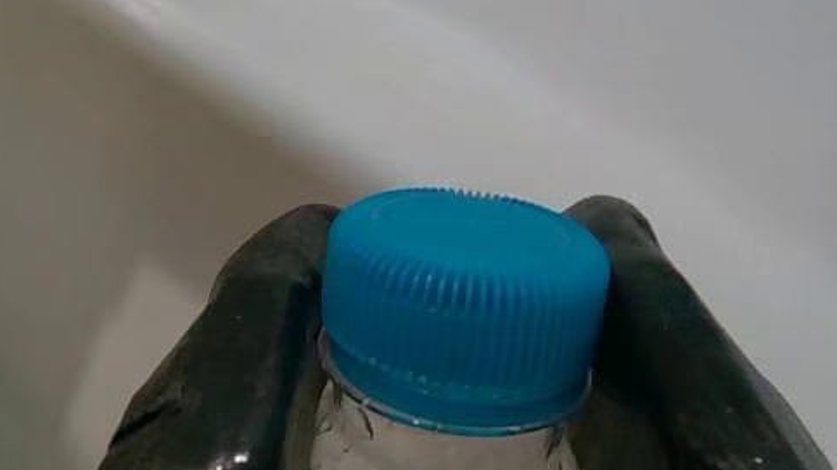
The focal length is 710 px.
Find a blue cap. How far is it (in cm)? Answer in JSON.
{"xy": [464, 298], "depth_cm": 6.5}
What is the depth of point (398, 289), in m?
0.07
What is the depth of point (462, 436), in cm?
7.0
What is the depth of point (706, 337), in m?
0.07
